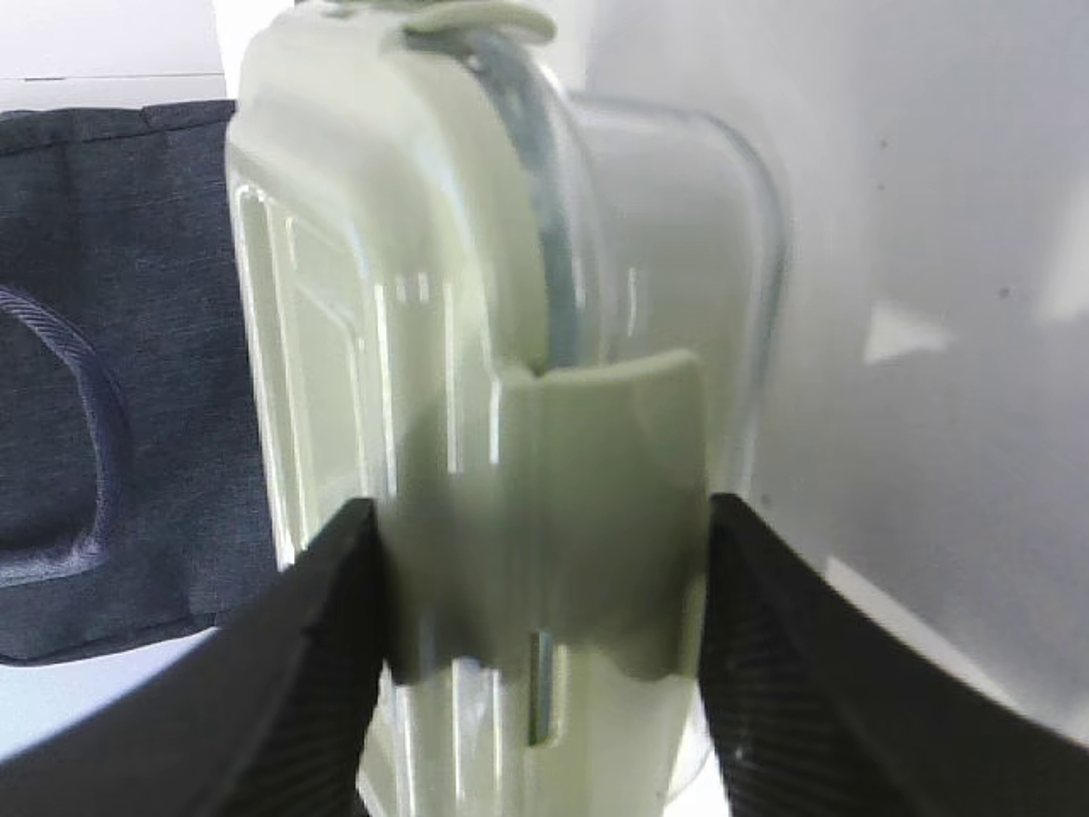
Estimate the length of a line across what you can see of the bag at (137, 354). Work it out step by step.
Actual size ≈ 22.8 cm
Edges: (137, 111), (137, 644)
Apparent size = 644 - 111 = 533 px
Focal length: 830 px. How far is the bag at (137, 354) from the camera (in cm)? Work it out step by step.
Distance = focal length * actual size / apparent size = 830 * 22.8 / 533 = 35.5 cm
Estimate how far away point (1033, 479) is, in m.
0.09
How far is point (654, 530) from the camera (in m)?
0.09
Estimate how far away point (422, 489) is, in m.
0.09
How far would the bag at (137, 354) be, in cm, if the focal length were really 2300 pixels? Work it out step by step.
Distance = focal length * actual size / apparent size = 2300 * 22.8 / 533 = 98.4 cm
